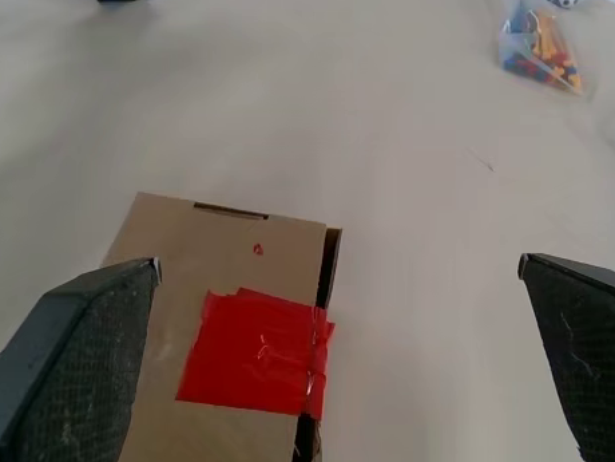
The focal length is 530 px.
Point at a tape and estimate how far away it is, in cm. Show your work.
Location: (253, 351)
Opposite edges: (195, 342), (325, 360)
Span in the image = √((325 - 195)² + (360 - 342)²) = 131 px
True span ≈ 4.8 cm
Distance from the camera = focal length × true span / span in the image = 530 × 4.8 / 131 = 19.4 cm
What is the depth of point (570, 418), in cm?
8.5
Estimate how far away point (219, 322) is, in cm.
20.2
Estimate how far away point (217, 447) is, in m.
0.170
